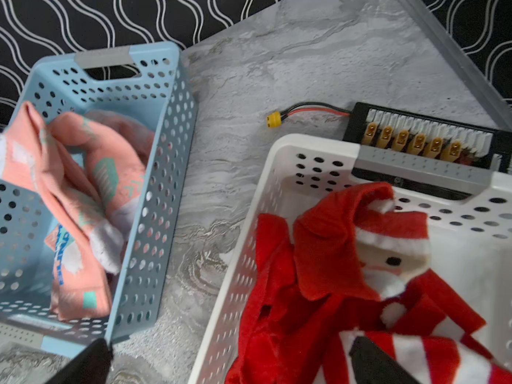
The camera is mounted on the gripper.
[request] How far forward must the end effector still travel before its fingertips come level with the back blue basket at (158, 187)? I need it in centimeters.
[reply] 17.6
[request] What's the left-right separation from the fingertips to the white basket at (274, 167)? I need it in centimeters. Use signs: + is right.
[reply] 3.2
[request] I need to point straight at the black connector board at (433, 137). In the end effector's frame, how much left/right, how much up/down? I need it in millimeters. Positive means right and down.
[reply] [188, -42]
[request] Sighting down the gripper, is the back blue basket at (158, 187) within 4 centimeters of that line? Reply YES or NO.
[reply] NO
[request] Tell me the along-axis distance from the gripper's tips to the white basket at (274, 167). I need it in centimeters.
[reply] 13.9
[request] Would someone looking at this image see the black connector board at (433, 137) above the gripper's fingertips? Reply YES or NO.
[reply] YES
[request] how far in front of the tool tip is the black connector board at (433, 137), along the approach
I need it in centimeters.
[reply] 17.8
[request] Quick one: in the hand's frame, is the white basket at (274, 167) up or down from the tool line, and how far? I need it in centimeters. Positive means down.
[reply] -2.7
